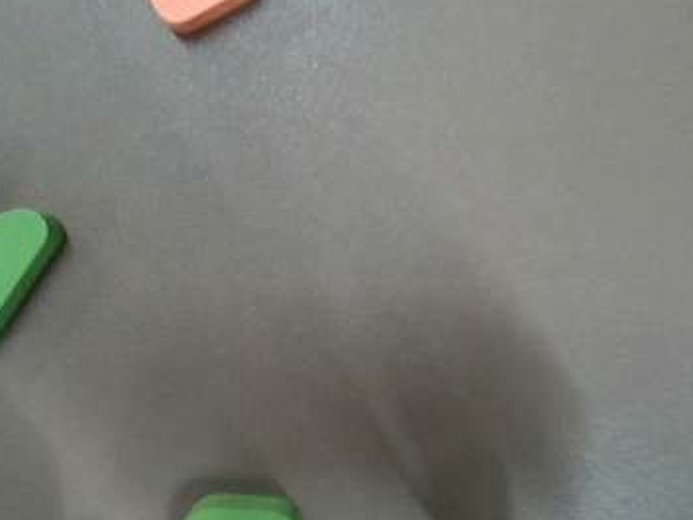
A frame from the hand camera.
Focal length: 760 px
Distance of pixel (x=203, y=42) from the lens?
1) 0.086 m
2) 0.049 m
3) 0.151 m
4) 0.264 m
3
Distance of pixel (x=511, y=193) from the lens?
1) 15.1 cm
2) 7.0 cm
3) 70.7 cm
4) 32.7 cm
1
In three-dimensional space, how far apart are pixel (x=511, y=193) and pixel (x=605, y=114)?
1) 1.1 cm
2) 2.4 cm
2
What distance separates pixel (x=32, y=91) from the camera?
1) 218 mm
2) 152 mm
2
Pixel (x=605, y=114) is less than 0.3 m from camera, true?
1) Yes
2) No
1
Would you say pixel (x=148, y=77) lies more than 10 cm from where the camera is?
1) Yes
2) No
1
